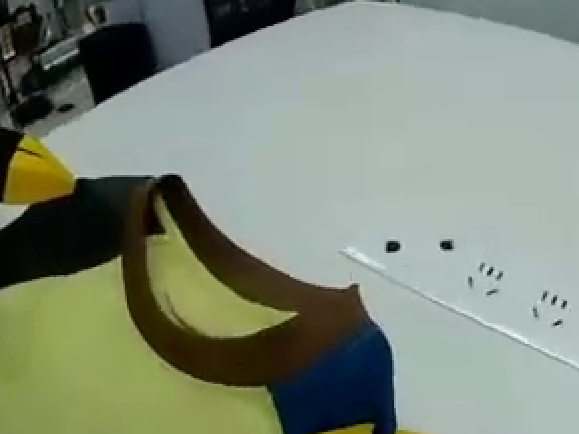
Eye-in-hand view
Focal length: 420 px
1. Distance of the dark shoulder at 42,247 from the lens? No need to be exact. Don't use digits.
twenty-six centimetres
2. Range to the recessed socket strip at 570,317? No need to be exact. Don't use digits.
nineteen centimetres
3. What's the distance from my viewpoint to the blue shoulder at 341,387? No need to be exact. Don't use digits.
twelve centimetres
